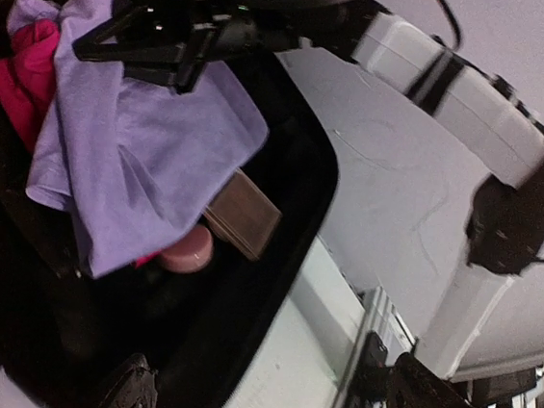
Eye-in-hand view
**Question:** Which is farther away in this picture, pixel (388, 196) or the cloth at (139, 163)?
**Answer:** Pixel (388, 196)

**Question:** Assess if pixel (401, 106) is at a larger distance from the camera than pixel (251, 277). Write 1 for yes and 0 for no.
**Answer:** 1

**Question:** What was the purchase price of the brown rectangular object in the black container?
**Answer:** The purchase price of the brown rectangular object cannot be determined from the photo.

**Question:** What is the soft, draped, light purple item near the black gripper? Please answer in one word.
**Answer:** Cloth

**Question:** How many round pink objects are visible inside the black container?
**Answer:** There is one round pink object visible inside the black container.

